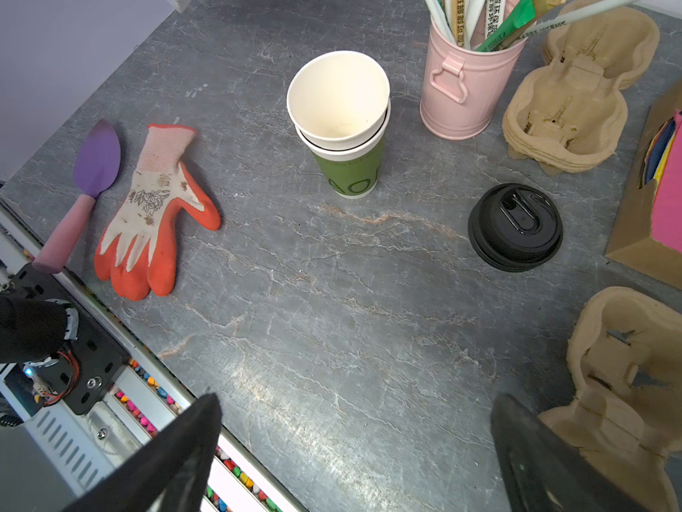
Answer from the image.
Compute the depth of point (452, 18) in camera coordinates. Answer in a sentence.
From the viewpoint of this photo, point (452, 18) is 252 mm away.
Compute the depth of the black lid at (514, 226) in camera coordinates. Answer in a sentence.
From the viewpoint of this photo, the black lid at (514, 226) is 282 mm away.
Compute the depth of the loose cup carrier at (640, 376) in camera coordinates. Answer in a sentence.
From the viewpoint of this photo, the loose cup carrier at (640, 376) is 267 mm away.
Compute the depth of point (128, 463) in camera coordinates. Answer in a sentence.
From the viewpoint of this photo, point (128, 463) is 71 mm away.
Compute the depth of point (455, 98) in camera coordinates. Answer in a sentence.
From the viewpoint of this photo, point (455, 98) is 291 mm away.
